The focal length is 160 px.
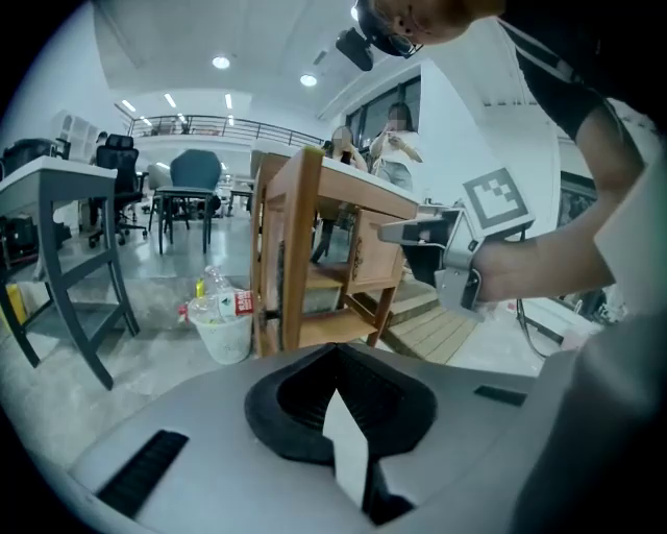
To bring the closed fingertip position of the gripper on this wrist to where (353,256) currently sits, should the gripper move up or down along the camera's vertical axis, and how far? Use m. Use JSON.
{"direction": "up", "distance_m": 0.083}

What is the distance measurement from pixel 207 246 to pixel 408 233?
1.452 metres

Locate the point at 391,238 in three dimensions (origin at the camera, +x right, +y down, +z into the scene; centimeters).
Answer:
(7.6, -3.7, 20.9)

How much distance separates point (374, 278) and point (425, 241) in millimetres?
420

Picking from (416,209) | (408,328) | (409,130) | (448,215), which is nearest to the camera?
(448,215)

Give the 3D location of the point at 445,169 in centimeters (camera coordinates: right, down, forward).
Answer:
(175.7, -154.7, 201.2)

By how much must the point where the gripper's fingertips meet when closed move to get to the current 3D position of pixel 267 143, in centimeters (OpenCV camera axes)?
(-15.3, -31.1, 15.8)

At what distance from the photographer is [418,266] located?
0.214 m

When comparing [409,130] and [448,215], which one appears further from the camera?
[409,130]

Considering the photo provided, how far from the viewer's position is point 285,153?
0.961 ft

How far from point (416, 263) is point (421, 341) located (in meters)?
0.766

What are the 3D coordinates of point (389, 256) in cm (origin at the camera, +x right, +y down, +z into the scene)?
(20.1, -3.6, 58.0)

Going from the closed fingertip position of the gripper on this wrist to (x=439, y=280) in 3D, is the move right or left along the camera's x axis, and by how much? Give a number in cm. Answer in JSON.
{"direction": "right", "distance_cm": 10.6}

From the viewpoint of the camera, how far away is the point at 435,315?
3.362 feet

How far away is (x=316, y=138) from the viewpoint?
522.5 centimetres

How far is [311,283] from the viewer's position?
524 mm

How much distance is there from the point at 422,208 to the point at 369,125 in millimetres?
3896

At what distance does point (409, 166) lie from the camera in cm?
105.9

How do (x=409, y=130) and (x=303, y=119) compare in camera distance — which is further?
(x=303, y=119)

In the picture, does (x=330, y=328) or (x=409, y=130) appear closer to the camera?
(x=330, y=328)

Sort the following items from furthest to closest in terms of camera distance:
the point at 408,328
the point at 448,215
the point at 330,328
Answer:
the point at 408,328
the point at 330,328
the point at 448,215

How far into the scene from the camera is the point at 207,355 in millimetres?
502

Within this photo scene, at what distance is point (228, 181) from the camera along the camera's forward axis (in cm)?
444.3

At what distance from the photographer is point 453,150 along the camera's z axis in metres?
1.832

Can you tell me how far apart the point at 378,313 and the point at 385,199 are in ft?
1.702

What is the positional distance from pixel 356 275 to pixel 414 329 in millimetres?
618

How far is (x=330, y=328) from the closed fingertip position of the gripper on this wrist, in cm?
64.2
